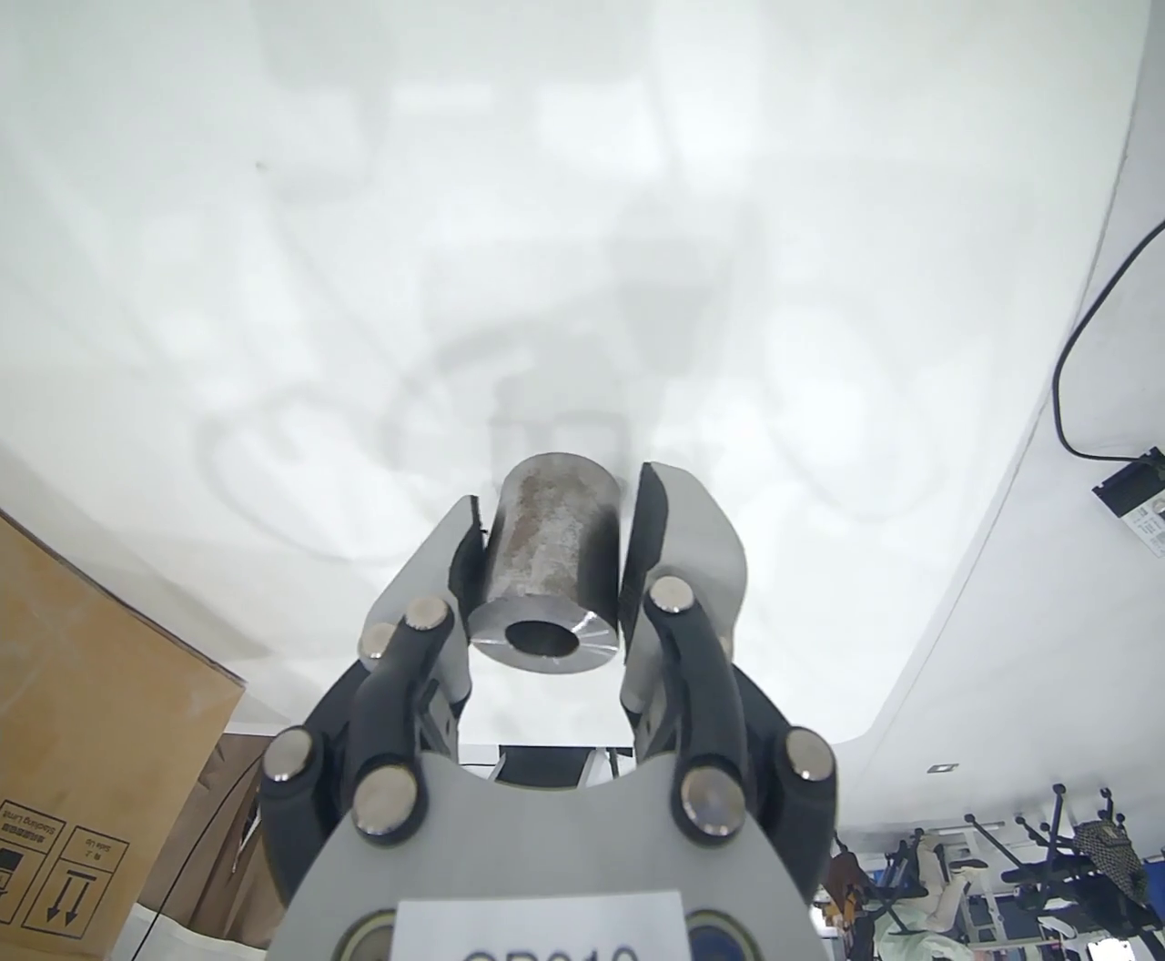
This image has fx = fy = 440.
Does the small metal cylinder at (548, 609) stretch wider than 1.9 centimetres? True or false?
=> true
